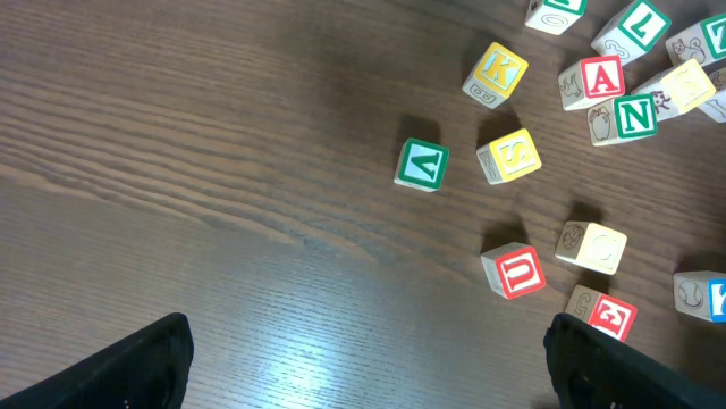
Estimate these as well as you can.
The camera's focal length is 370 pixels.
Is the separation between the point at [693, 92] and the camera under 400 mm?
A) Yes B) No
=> A)
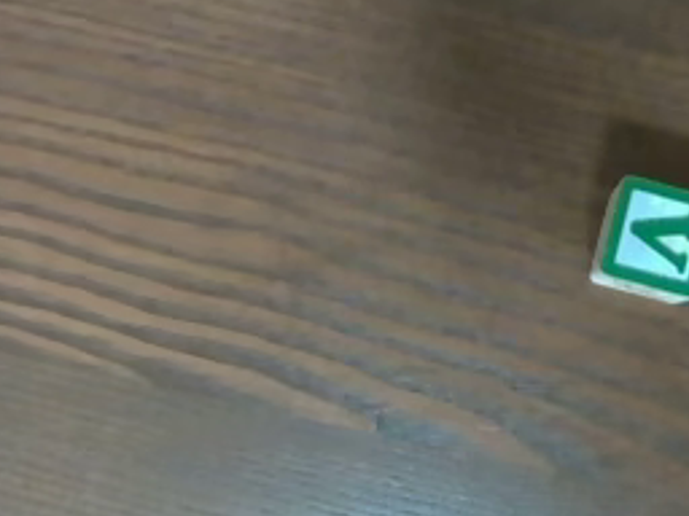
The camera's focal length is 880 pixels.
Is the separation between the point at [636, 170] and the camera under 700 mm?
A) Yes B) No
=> A)
